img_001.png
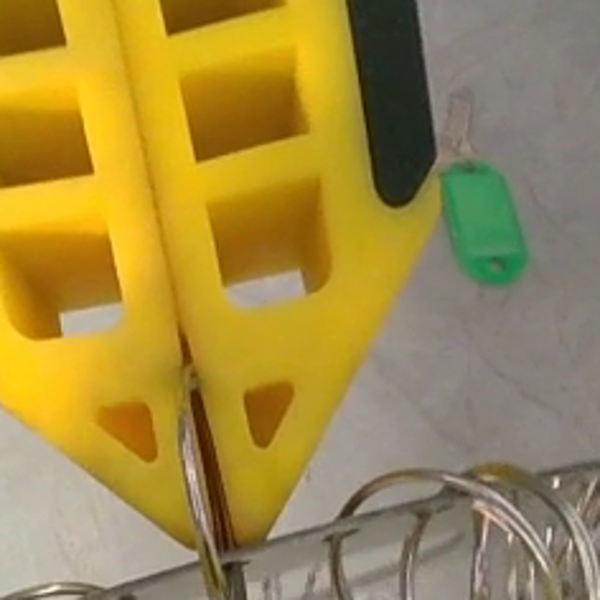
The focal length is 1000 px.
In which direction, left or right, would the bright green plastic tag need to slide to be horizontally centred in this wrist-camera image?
Left.

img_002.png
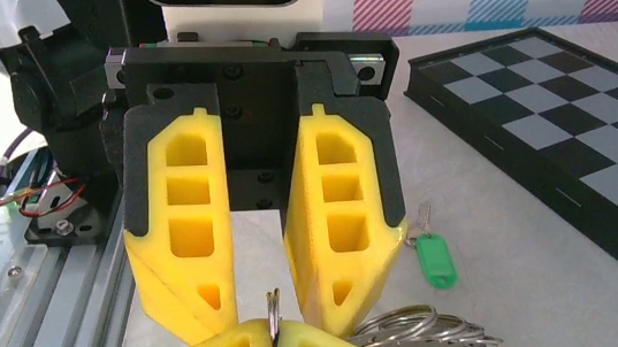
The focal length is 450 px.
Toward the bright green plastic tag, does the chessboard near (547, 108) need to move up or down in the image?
Down.

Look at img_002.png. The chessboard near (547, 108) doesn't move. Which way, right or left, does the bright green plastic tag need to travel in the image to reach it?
Right.

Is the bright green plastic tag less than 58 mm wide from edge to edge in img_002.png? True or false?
True.

